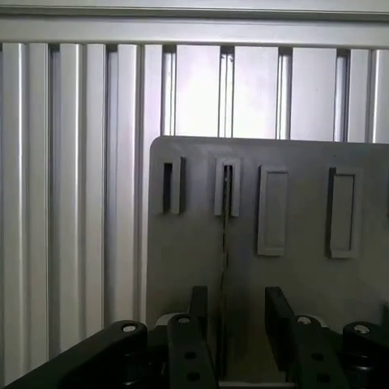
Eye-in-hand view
Operator: distance the holder plate located at (x=302, y=276) and the surface at (x=374, y=53)
(A) 6.3 in
(B) 13.5 in
(C) 61.7 in
(D) 28.8 in
Robot: (A)
Operator: distance the surface at (x=71, y=238) and the ram located at (x=225, y=235)
(A) 8.5 in
(B) 4.3 in
Robot: (B)
Operator: distance the surface at (x=10, y=300) and the surface at (x=333, y=302)
(A) 2.7 in
(B) 8.9 in
(C) 4.9 in
Robot: (B)
Operator: distance the surface at (x=30, y=167) and the surface at (x=71, y=224)
(A) 1.9 in
(B) 1.4 in
Robot: (A)
